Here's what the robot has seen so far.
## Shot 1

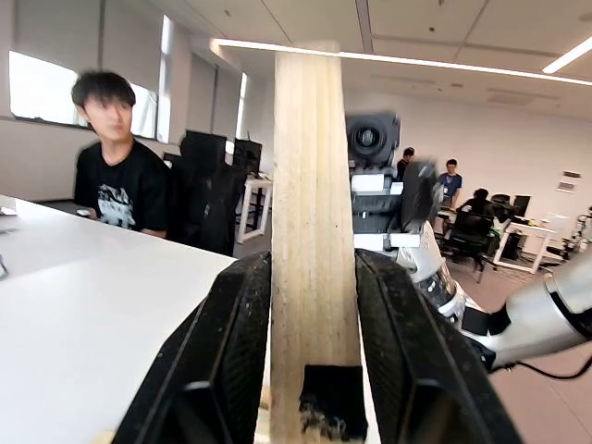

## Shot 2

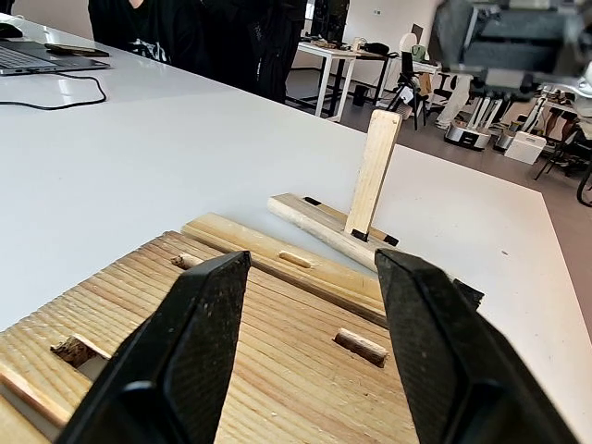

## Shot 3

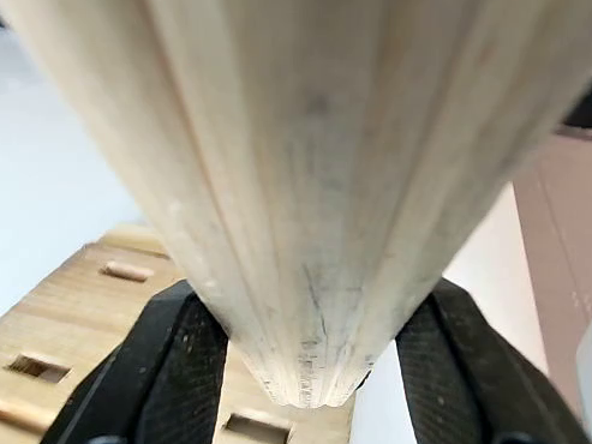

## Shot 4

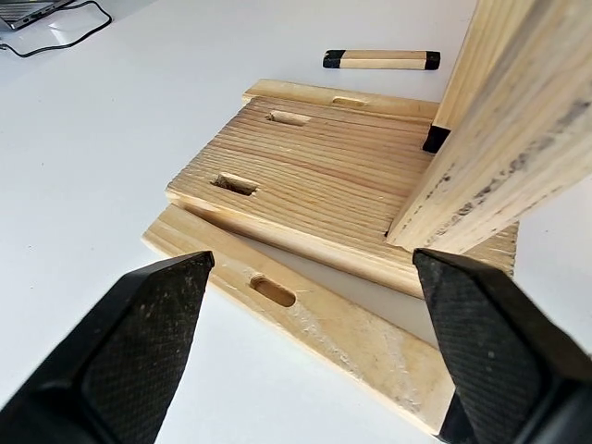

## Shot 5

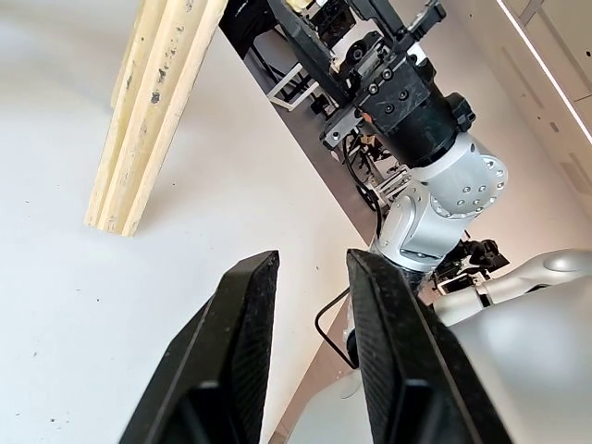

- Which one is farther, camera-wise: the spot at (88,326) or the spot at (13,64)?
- the spot at (13,64)
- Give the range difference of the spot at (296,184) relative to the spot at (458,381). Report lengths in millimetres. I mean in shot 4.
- approximately 122 mm
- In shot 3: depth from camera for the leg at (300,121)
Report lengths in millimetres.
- approximately 37 mm
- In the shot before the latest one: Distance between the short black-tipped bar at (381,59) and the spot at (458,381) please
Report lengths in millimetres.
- approximately 324 mm
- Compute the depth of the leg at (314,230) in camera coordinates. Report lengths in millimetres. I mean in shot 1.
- approximately 97 mm
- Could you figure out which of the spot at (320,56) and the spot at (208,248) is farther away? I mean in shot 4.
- the spot at (320,56)
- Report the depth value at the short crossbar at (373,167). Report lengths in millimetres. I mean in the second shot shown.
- approximately 245 mm
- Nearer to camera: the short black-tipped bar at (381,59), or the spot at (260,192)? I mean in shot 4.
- the spot at (260,192)
